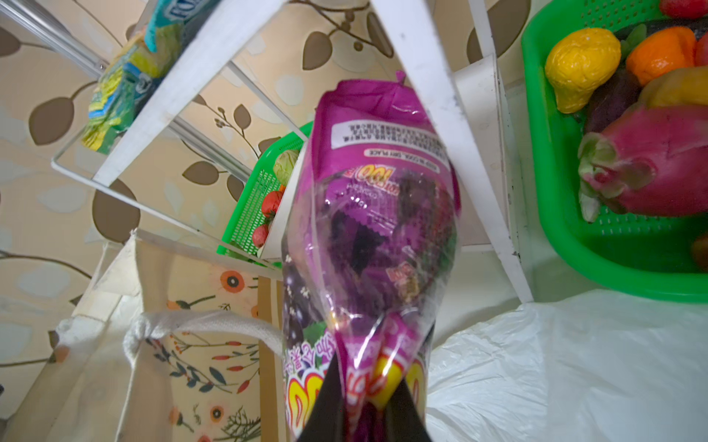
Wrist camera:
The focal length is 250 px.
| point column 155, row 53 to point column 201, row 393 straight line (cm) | 21.1 |
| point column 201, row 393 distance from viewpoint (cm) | 17.8 |
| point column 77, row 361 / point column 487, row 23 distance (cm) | 53.8 |
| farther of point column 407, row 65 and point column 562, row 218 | point column 562, row 218 |
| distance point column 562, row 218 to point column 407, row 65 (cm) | 20.8 |
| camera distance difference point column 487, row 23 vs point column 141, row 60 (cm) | 9.4 |
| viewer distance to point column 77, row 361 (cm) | 27.2 |
